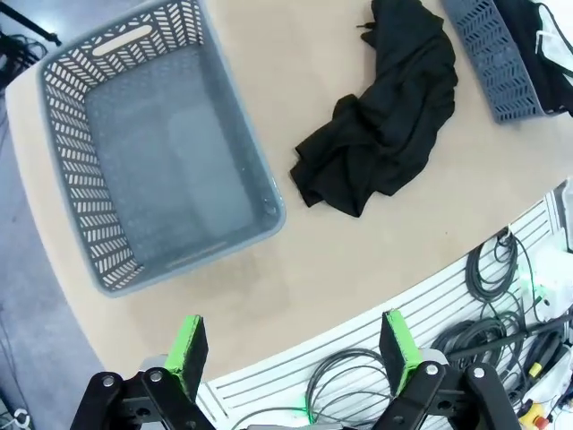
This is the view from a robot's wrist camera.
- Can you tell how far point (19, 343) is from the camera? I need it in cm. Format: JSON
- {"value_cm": 117.2}
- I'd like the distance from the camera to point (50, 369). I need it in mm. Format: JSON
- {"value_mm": 1199}
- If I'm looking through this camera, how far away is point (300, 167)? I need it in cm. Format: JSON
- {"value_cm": 43.8}
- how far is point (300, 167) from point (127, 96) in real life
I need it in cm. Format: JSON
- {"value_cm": 27.4}
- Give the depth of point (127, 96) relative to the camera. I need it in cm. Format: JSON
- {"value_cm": 41.3}
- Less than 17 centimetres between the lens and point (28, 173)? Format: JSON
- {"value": false}
